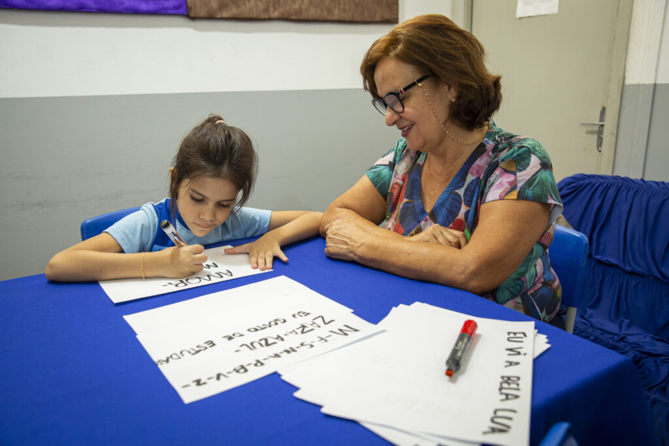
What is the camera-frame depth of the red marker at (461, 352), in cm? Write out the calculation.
Edges: (472, 319), (448, 377)
Real size across the view ≈ 10.0 cm
Size in pixels = √((472 − 448)² + (377 − 319)²) = 63 px
Focal length ≈ 440 px
Depth = focal length × real size ÷ size in pixels = 440 × 10.0 ÷ 63 = 69.8 cm
